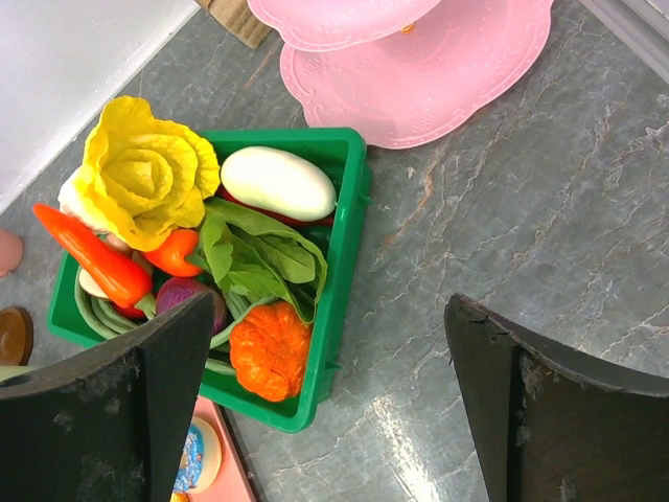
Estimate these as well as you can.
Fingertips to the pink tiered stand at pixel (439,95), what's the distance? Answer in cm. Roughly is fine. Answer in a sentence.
It measures 28 centimeters.
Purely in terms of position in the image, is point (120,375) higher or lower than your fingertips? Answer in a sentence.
Point (120,375) is lower in the image.
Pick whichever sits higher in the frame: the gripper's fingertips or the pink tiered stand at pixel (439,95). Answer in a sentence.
The pink tiered stand at pixel (439,95) is higher in the frame.
